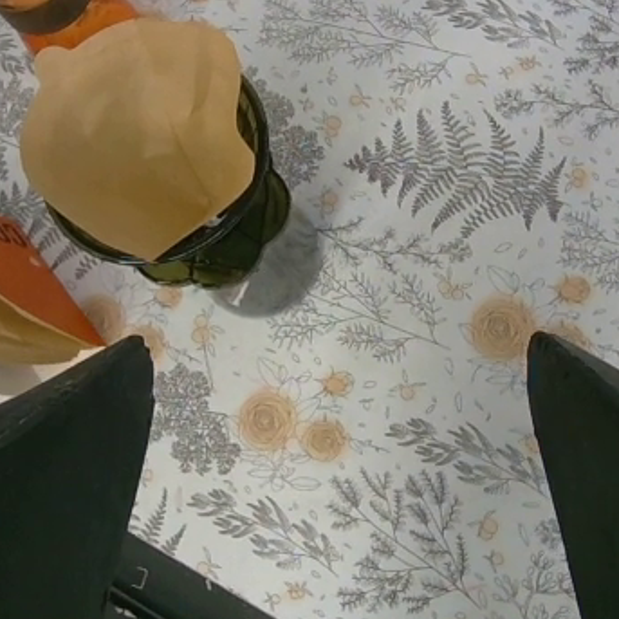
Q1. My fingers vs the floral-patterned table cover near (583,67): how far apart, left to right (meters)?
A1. Right 0.180 m

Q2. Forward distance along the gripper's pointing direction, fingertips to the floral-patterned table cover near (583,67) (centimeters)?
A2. ~36.3 cm

